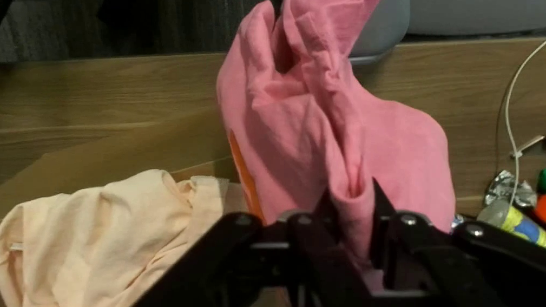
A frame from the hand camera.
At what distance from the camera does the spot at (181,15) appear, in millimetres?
1291 millimetres.
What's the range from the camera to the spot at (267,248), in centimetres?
11.1 centimetres.
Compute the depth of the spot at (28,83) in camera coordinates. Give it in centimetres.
64.6 centimetres.
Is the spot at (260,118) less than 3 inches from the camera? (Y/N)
N.
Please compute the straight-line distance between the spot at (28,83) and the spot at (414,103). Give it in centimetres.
63.5 centimetres.
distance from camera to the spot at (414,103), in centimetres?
66.4 centimetres.
